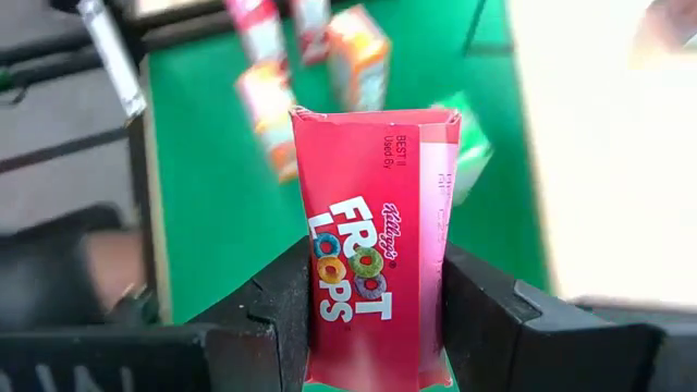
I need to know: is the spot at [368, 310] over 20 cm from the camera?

no

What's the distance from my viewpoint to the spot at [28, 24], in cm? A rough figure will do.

around 61 cm

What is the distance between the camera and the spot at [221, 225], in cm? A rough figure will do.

around 43 cm

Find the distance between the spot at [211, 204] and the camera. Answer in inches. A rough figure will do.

around 18 in

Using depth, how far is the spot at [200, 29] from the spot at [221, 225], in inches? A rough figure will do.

around 14 in

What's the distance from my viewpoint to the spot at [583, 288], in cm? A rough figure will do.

around 24 cm

